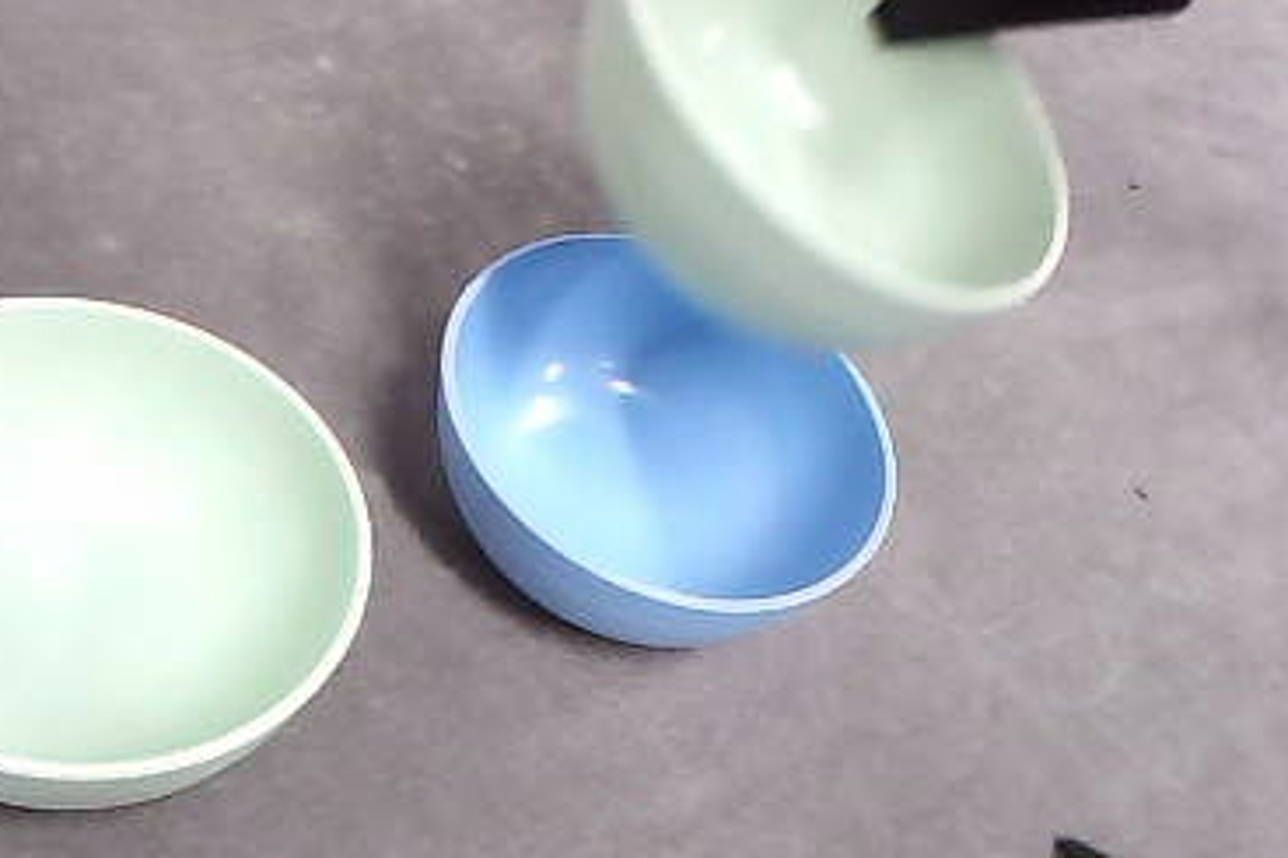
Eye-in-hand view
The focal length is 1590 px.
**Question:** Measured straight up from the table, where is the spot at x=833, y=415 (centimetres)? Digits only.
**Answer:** 4.8

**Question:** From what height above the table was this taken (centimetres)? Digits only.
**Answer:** 36.2

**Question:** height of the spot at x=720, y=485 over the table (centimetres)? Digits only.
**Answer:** 1.6

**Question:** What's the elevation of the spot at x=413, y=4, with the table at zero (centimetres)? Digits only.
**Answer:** 0.0

